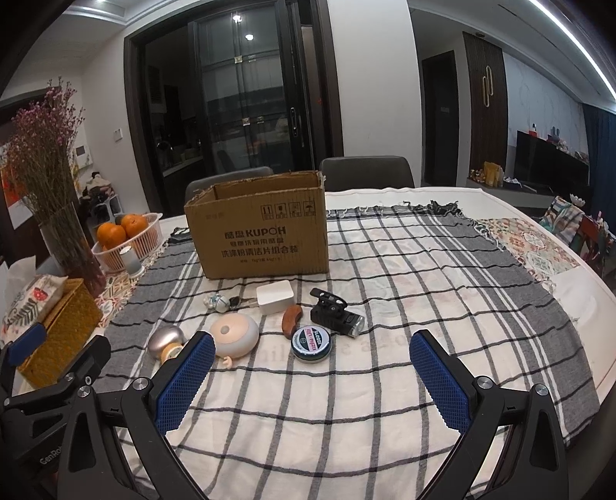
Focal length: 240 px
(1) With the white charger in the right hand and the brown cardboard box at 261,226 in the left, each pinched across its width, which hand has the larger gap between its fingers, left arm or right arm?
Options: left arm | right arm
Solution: left arm
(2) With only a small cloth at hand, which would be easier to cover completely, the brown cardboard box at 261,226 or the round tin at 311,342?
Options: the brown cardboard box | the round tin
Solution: the round tin
